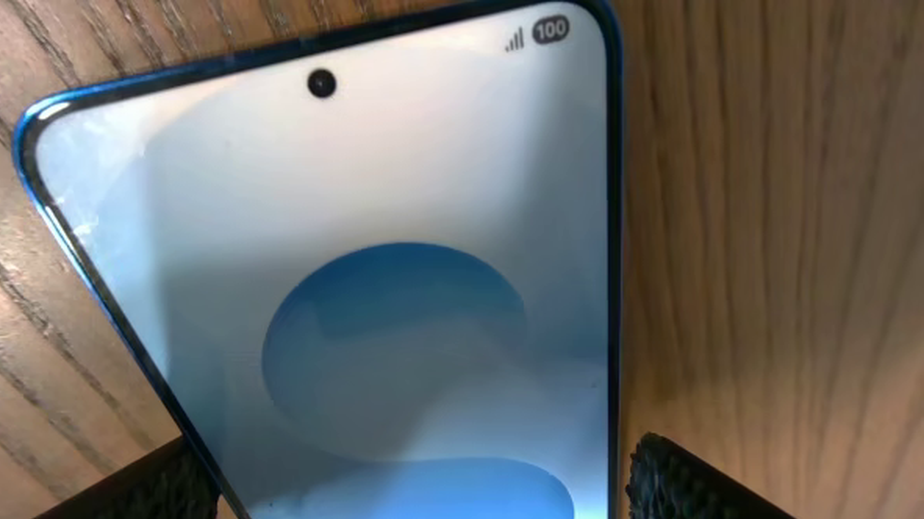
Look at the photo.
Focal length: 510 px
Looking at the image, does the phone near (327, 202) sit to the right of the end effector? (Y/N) N
